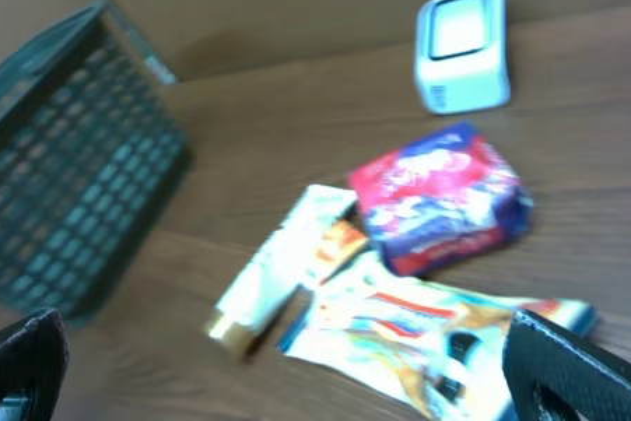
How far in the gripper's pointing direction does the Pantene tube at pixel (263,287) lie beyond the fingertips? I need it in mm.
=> 287 millimeters
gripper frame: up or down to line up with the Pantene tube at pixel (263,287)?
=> down
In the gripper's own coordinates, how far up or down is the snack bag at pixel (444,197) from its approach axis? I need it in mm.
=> 107 millimeters down
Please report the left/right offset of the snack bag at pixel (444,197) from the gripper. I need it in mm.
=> 132 millimeters right
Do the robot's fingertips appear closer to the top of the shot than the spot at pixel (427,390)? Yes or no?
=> yes
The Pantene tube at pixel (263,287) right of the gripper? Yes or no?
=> no
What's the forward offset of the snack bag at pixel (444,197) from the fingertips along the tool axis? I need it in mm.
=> 259 millimeters
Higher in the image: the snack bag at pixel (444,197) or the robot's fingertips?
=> the snack bag at pixel (444,197)
